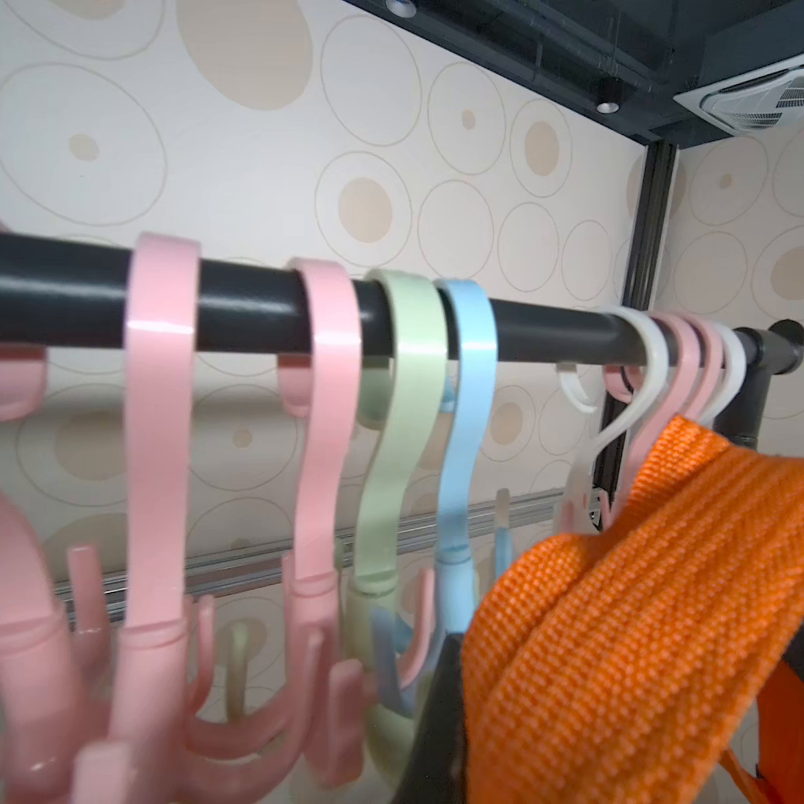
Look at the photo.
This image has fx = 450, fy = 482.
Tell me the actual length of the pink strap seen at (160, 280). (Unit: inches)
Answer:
Roughly 2.8in at its longest.
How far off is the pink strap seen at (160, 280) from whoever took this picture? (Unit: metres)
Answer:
It's about 0.078m away.
